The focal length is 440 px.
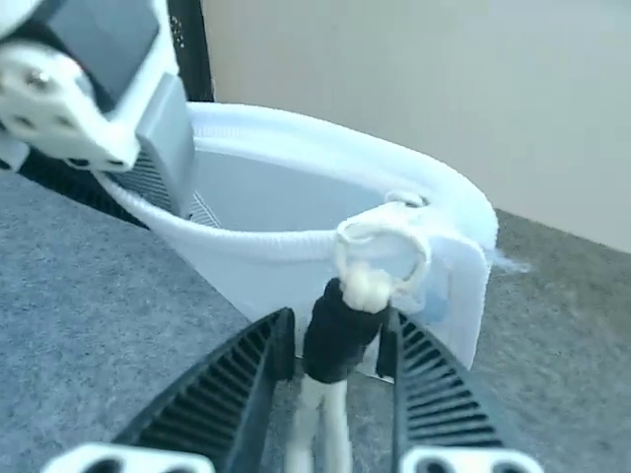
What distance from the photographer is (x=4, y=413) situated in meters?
0.276

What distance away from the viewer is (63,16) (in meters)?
0.089

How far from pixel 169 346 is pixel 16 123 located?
0.794ft

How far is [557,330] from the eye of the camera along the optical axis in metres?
0.334

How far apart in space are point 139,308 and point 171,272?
47 mm

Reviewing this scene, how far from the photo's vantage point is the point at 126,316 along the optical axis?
1.135 ft

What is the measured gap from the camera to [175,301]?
360 millimetres

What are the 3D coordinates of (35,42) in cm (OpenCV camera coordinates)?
(-5.8, -3.9, 8.8)

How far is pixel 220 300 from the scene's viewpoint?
0.360 meters

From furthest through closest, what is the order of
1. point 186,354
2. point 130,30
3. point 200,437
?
point 186,354
point 130,30
point 200,437

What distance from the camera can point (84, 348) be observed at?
1.050 feet

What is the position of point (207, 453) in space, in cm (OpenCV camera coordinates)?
(-2.1, 3.8, 7.8)

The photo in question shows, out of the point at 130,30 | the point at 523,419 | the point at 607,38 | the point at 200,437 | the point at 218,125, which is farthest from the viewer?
the point at 607,38

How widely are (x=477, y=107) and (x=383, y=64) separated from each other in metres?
0.123

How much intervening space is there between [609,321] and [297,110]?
0.461 metres

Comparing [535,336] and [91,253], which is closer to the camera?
[535,336]

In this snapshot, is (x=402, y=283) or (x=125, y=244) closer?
(x=402, y=283)

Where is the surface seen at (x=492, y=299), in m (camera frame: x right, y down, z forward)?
(0.135, 0.051, 0.363)

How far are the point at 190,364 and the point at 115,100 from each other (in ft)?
0.783

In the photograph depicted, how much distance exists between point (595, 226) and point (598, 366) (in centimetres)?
16.8

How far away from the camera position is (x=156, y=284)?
1.240ft

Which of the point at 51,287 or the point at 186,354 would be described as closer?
the point at 186,354

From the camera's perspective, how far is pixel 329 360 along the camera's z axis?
12.2 cm
